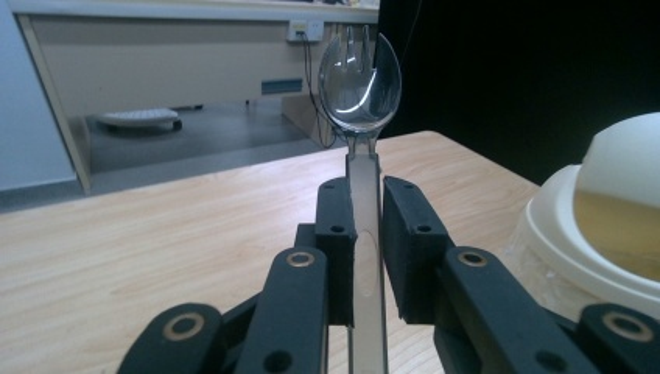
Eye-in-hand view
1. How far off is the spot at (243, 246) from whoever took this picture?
0.392m
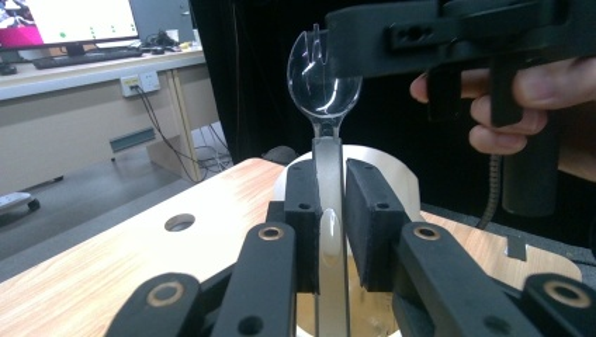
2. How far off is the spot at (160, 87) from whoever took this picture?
1.469m
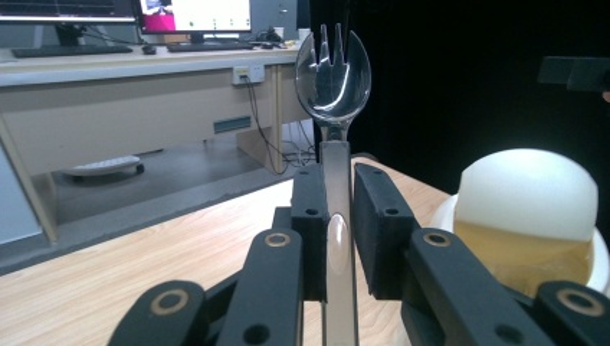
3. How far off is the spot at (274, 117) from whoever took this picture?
1.742m
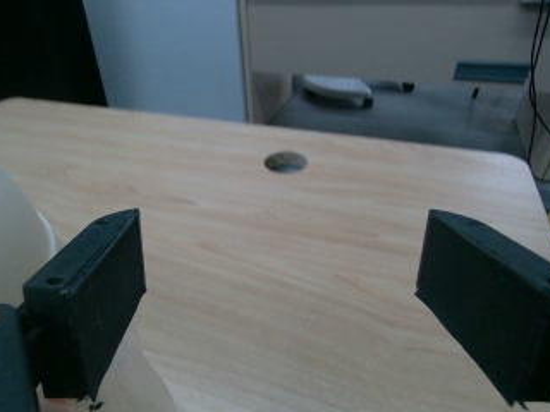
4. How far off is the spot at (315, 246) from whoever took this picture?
0.314m
